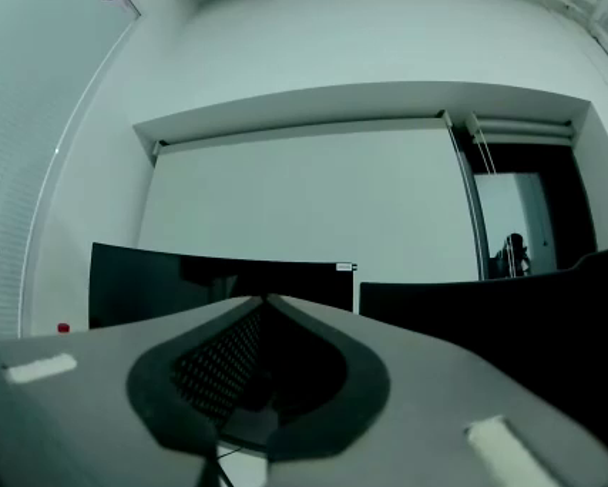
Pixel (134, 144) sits 70.7 centimeters from the camera.
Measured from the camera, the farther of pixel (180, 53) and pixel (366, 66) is pixel (180, 53).
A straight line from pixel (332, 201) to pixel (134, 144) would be 89.2 centimeters long.
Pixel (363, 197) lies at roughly 68.3 centimeters from the camera.
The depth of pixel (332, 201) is 69.2 centimeters.
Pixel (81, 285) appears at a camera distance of 54.6 centimeters.
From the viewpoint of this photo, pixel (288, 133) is 73.8 centimeters away.
